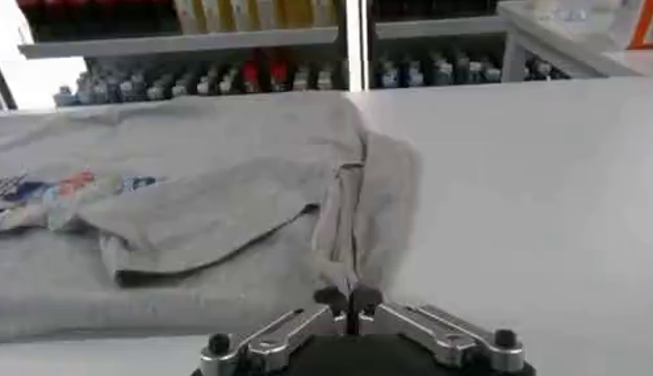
Q: Identify the one closer to the camera: the spot at pixel x=381, y=154 or the spot at pixel x=239, y=55.
A: The spot at pixel x=381, y=154
Q: 10 centimeters — is the spot at pixel x=0, y=343 closer than that to the camera? (yes/no)
A: No
Q: Range to the spot at pixel x=457, y=128 (centimetres)?
A: 40.3 centimeters
